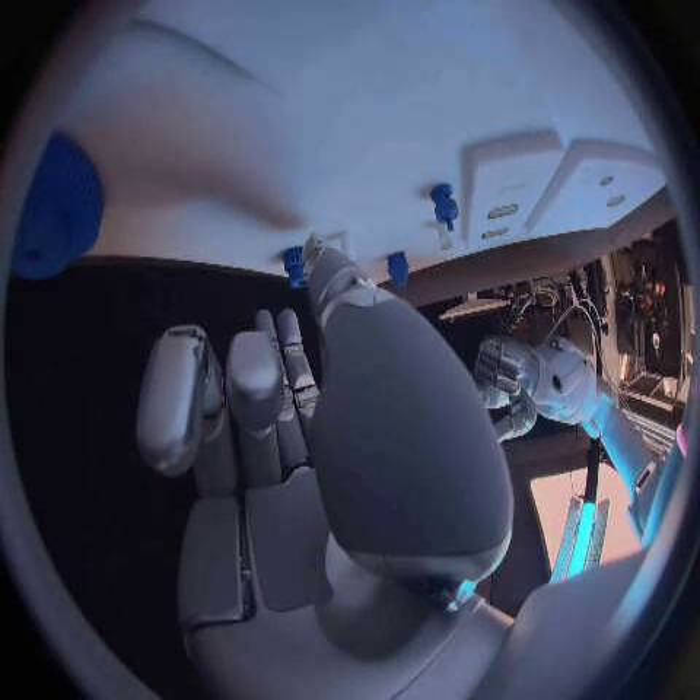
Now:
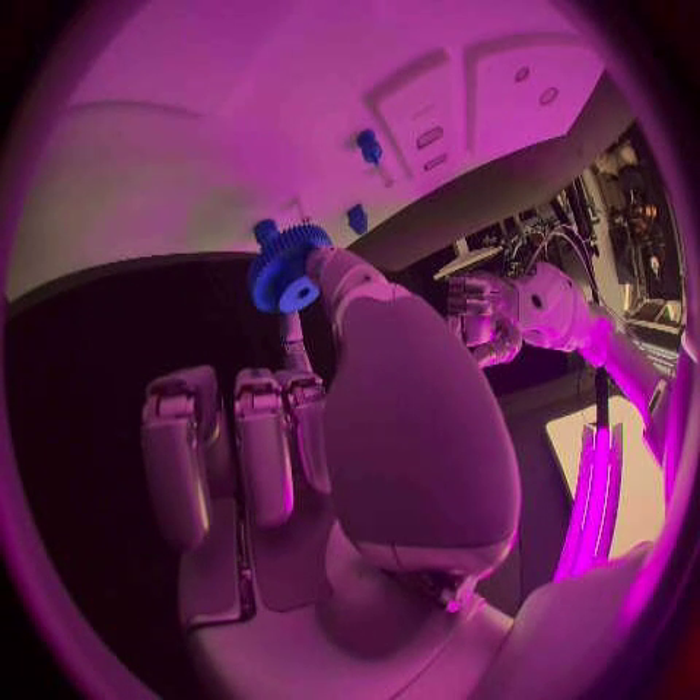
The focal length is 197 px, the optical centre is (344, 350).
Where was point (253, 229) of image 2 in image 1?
[287, 251]
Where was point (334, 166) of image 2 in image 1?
[397, 212]
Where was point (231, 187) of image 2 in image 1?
[272, 202]
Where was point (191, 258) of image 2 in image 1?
[204, 268]
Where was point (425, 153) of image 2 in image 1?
[490, 223]
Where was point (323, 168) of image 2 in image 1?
[385, 210]
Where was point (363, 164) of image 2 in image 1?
[427, 217]
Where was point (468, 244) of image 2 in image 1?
[479, 294]
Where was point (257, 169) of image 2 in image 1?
[311, 190]
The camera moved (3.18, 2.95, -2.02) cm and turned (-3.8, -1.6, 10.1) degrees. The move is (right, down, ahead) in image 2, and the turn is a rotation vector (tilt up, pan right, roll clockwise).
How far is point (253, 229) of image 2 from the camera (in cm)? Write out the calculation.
In image 1: (287, 251)
Lens distortion: too large to triangulate
Depth ≈ 15.8 cm
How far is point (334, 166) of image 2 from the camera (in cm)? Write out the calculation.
In image 1: (397, 212)
Lens distortion: too large to triangulate
Depth ≈ 12.8 cm
